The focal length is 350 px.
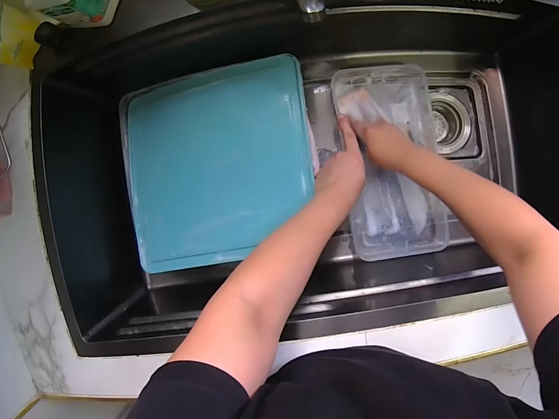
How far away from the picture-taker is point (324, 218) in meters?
0.395

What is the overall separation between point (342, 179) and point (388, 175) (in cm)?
12.2

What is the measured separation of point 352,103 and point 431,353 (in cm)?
38.5

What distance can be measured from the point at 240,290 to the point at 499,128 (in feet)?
1.717

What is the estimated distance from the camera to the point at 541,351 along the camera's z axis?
181 mm

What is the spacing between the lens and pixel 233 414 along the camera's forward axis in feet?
0.636

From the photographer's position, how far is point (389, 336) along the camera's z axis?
355 mm

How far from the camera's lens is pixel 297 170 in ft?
1.642

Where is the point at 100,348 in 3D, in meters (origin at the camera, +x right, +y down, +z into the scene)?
(-0.245, 0.170, 0.399)

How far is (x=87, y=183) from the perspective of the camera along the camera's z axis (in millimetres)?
559

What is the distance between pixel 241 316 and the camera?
10.47 inches

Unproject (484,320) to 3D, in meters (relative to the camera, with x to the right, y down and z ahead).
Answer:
(0.237, 0.125, 0.346)

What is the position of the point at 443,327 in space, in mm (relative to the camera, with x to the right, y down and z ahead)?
(183, 130, 350)

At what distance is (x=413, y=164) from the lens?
428 mm

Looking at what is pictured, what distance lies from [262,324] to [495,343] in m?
0.289

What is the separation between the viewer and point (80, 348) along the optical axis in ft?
1.330
